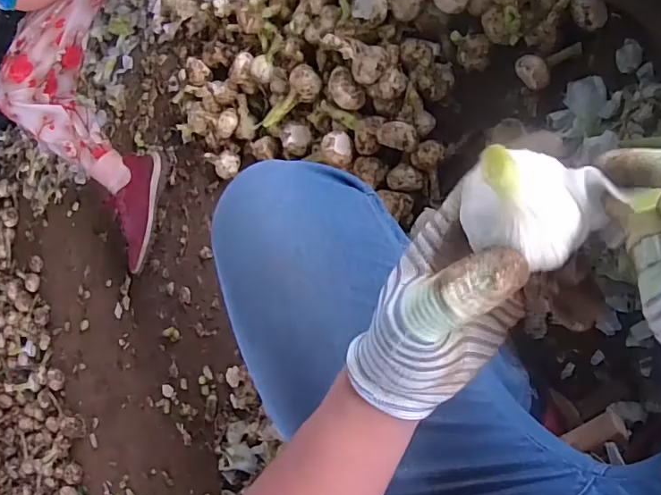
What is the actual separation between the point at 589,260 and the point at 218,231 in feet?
1.036

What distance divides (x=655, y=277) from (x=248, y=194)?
0.327 m

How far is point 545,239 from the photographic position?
0.221 metres

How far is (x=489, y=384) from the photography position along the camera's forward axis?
0.448 m

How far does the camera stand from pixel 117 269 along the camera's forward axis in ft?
4.090

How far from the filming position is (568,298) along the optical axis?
0.259 m

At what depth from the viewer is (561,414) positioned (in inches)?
22.85

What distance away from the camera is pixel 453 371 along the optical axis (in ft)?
0.889

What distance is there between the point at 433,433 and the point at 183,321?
795 mm

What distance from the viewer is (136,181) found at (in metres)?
1.075

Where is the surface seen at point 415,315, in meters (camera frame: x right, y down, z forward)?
(0.037, 0.030, 0.237)

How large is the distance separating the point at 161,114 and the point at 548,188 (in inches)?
43.21

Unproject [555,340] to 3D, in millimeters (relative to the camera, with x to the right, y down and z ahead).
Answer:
(291, 123, 673)

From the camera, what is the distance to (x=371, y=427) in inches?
11.51

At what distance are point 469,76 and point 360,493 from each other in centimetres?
59.4

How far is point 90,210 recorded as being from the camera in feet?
4.391

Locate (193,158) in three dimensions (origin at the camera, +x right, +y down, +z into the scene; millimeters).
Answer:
(-288, -179, 1096)
